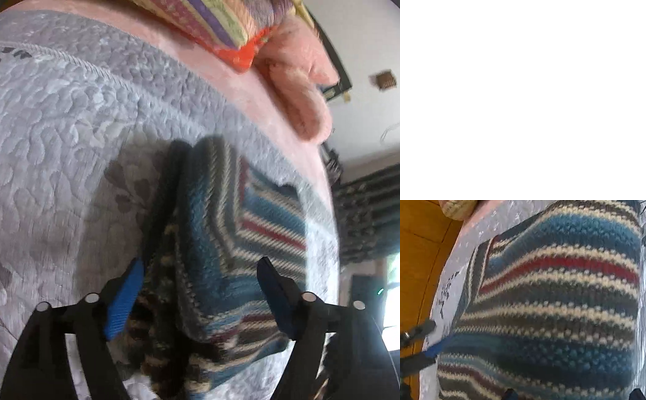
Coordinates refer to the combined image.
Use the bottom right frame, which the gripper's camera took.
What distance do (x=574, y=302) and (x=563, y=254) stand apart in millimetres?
35

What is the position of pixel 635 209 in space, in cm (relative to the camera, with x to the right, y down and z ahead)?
(8.3, -7.8, 14.1)

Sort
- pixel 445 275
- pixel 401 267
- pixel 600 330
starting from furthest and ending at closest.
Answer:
pixel 401 267
pixel 445 275
pixel 600 330

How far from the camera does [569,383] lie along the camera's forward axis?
0.112m

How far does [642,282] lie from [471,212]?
793mm

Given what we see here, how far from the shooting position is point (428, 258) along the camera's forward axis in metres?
1.725

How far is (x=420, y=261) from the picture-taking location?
167.5 centimetres

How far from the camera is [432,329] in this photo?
0.252 meters

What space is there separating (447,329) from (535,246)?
43.9 centimetres

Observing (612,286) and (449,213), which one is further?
(449,213)

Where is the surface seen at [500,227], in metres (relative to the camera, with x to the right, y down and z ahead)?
(-0.058, -0.164, 0.457)

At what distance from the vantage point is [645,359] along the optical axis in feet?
0.463

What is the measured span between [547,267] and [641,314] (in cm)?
9.0

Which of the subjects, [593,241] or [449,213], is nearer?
[593,241]

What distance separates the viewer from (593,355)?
0.362 ft

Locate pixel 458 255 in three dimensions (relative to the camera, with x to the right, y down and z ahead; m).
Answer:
(-0.214, -0.150, 0.658)

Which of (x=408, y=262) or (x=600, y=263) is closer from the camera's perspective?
(x=600, y=263)

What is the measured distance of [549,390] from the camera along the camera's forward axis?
0.119 m

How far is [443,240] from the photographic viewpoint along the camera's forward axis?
1819mm

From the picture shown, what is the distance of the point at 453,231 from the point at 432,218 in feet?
0.837

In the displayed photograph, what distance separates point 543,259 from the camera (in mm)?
146

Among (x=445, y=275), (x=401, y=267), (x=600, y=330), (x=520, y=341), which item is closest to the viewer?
(x=600, y=330)

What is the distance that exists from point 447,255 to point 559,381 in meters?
1.917
